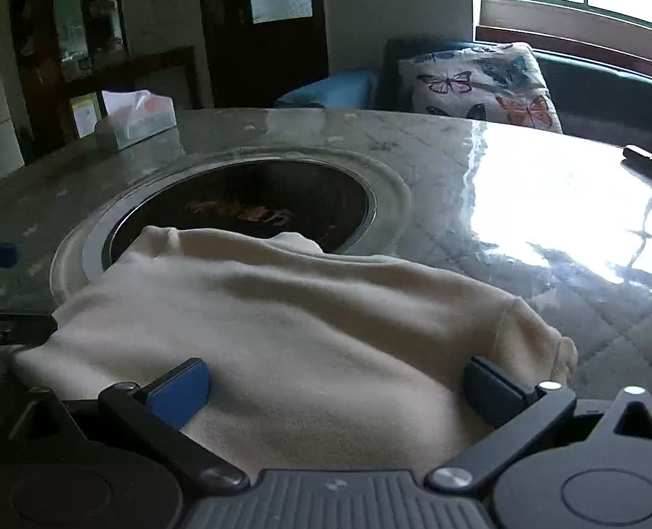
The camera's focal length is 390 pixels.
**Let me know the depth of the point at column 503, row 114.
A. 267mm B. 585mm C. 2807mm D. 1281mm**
D

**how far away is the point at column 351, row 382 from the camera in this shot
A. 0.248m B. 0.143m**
B

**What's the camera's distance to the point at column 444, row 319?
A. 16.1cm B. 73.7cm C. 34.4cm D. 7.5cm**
A

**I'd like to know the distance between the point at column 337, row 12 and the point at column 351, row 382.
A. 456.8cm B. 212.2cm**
B

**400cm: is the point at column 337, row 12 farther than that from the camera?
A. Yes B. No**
B

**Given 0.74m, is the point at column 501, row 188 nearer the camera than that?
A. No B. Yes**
B

